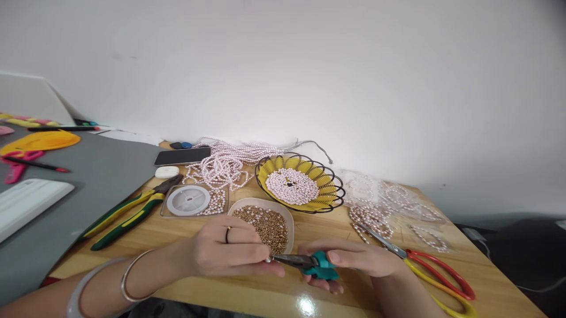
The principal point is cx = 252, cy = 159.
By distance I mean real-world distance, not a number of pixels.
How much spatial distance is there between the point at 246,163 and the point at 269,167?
0.077 metres

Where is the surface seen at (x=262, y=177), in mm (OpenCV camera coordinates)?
(24, 59, 345)

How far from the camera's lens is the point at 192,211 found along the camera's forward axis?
0.276 m

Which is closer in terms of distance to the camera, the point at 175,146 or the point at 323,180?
the point at 323,180

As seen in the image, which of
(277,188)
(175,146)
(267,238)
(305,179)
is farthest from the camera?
(175,146)

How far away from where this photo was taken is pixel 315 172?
1.296ft

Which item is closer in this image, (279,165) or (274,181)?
(274,181)

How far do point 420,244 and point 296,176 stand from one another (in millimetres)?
320

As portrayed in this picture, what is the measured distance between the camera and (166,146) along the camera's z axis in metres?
0.447

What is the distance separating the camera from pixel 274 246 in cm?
25.2

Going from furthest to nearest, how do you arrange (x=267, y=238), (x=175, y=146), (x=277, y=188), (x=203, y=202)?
1. (x=175, y=146)
2. (x=277, y=188)
3. (x=203, y=202)
4. (x=267, y=238)

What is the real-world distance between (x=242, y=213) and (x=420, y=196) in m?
0.545

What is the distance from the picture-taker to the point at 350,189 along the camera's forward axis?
378 mm

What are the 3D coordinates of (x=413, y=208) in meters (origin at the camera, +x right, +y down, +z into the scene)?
(0.434, 0.175, 0.373)

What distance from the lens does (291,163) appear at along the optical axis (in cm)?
41.0

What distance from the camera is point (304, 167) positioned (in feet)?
1.329

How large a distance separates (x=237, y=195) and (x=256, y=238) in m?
0.198

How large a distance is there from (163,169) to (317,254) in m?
0.372

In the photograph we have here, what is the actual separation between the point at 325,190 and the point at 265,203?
0.160 m

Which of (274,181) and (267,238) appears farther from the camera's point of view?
(274,181)

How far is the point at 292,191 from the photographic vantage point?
1.127ft

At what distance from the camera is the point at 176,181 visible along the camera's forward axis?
325 millimetres

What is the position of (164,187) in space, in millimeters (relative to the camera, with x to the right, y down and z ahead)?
(-198, 83, 307)
